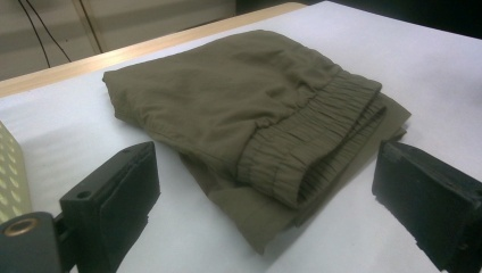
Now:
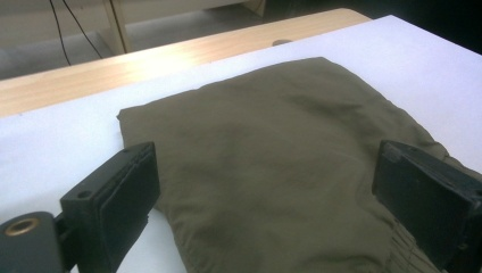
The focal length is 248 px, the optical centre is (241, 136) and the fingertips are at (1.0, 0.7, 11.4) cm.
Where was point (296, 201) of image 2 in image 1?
[229, 104]
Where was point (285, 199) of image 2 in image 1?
[223, 105]
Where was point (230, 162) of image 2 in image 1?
[185, 90]
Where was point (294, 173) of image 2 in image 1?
[230, 92]
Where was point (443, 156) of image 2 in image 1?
[337, 71]
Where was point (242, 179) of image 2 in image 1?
[193, 99]
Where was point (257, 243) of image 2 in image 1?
[200, 124]
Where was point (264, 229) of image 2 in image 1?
[206, 119]
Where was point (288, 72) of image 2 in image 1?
[231, 40]
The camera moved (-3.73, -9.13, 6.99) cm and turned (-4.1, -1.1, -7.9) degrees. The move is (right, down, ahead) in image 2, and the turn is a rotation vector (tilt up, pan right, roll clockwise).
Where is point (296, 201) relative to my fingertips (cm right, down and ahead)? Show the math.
Same point in image 1: (229, 104)
Lens distortion: small
Without the rotation = (229, 104) rotated by (4.1, 1.1, 7.9) degrees = (239, 85)
Disparity in y = 85 - 201 = -116 px
Pixels from centre = 85 - 136 = -51 px
Depth = (focal length · move down - pixels from centre · move ahead) / disparity = (248 · (-9.13) - (-51) · 6.99) / (-116) = (-2264.24 - (-356.49)) / (-116) = -1907.75 / (-116) = 16.4 cm
Right of the camera = (x - centre x) · depth / focal length = (296 - 241) · 16.4 / 248 = 3.6 cm
Down from the camera = (y - centre y) · depth / focal length = (201 - 136) · 16.4 / 248 = 4.3 cm
From the fingertips = (right, down, depth) - fingertips = (3.6, 4.3, 16.4) - (1.0, 0.7, 11.4) = (2.6, 3.6, 5.0) cm
Would closing now pinch that exact spot? no
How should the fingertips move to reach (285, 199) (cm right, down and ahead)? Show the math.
Same point in image 1: (223, 105)
Lens distortion: small
Without the rotation = (223, 105) rotated by (4.1, 1.1, 7.9) degrees = (233, 85)
Disparity in y = 85 - 199 = -114 px
Pixels from centre = 85 - 136 = -51 px
Depth = (focal length · move down - pixels from centre · move ahead) / disparity = (248 · (-9.13) - (-51) · 6.99) / (-114) = (-2264.24 - (-356.49)) / (-114) = -1907.75 / (-114) = 16.7 cm
Right of the camera = (x - centre x) · depth / focal length = (285 - 241) · 16.7 / 248 = 3.0 cm
Down from the camera = (y - centre y) · depth / focal length = (199 - 136) · 16.7 / 248 = 4.2 cm
From the fingertips = (right, down, depth) - fingertips = (3.0, 4.2, 16.7) - (1.0, 0.7, 11.4) = (2.0, 3.5, 5.3) cm
Would closing now pinch that exact spot? no
